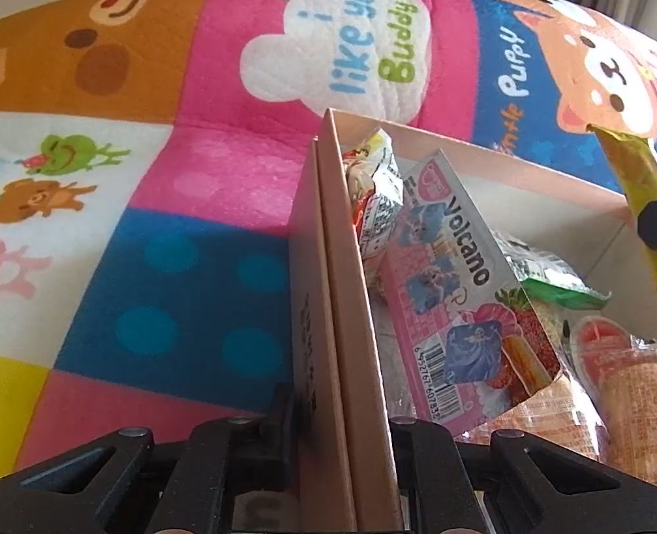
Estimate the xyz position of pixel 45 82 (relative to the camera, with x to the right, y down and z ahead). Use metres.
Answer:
(-0.188, -0.125, 0.270)

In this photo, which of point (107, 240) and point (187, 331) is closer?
point (187, 331)

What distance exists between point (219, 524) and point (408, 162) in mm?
168

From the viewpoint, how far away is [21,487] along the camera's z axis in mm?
63

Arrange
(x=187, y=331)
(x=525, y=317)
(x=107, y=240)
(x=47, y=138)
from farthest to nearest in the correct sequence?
(x=47, y=138) → (x=107, y=240) → (x=187, y=331) → (x=525, y=317)

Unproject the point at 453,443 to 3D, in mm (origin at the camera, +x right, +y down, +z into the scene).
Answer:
(24, 34, 87)

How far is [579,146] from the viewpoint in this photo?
33.9cm

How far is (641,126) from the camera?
350 mm

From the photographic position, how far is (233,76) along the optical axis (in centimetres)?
30.0

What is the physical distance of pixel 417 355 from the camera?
141 millimetres

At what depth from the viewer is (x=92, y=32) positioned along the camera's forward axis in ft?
0.917

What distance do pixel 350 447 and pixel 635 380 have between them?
138mm

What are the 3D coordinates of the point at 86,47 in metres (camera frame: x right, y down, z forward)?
(-0.162, -0.150, 0.277)

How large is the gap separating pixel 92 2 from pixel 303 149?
200mm

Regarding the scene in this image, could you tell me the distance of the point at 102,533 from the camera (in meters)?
0.056

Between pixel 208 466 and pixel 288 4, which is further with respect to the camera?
pixel 288 4

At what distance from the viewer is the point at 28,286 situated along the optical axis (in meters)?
0.175

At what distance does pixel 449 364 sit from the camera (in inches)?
5.15

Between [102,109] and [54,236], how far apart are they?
0.403 feet

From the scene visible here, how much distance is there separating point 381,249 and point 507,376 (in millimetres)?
65

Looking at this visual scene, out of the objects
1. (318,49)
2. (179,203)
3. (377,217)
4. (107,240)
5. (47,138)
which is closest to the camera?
(377,217)

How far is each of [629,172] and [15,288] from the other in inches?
10.14

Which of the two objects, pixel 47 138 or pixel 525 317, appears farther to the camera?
pixel 47 138
